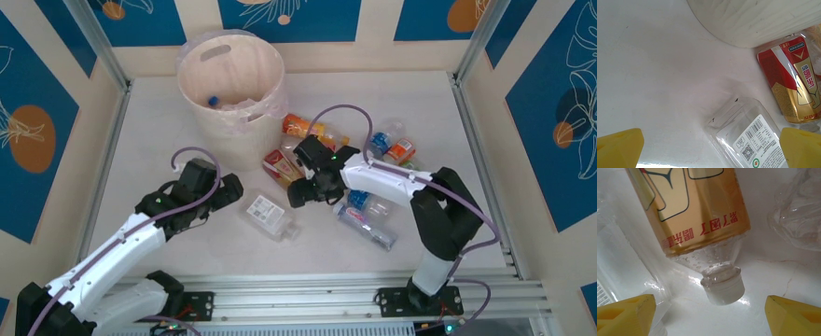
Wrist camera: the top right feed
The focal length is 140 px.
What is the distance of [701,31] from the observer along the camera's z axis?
228mm

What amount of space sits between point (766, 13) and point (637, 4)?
0.581 feet

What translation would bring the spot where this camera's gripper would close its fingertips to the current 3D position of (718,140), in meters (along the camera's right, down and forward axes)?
(0.011, 0.040, 0.088)

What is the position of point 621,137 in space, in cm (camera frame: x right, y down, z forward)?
(-4.9, 3.0, 7.6)

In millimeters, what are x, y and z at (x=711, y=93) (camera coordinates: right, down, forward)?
(4, 16, 224)

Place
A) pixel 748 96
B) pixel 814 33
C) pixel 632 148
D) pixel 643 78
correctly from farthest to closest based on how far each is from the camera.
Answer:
pixel 814 33 > pixel 748 96 > pixel 643 78 > pixel 632 148

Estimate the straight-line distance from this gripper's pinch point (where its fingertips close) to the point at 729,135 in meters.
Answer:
0.09

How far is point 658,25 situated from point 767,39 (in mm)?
164

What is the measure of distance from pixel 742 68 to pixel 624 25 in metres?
0.20

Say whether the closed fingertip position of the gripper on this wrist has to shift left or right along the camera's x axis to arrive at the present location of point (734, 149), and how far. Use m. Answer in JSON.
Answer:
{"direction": "right", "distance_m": 0.031}

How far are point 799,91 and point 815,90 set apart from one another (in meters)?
0.03

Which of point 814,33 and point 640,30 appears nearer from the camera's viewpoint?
point 640,30

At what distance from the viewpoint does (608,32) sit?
181 millimetres

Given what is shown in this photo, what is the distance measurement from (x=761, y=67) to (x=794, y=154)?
194 mm

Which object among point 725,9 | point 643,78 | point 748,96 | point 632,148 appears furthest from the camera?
point 748,96

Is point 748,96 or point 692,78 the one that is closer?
point 692,78

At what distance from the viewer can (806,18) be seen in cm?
14.2

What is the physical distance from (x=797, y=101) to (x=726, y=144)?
0.448 ft

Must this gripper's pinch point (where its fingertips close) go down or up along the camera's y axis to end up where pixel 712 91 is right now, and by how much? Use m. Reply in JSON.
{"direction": "up", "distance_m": 0.023}

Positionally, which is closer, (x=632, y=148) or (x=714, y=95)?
(x=632, y=148)

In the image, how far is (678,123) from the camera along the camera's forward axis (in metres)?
0.20

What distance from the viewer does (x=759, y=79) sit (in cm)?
26.0

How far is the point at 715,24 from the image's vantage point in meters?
0.20

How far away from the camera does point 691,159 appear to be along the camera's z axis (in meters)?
0.20

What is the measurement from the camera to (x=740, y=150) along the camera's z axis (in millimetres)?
177

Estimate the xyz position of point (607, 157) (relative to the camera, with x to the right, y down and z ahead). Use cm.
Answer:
(-4.8, 3.5, 6.4)

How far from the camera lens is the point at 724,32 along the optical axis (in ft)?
0.69
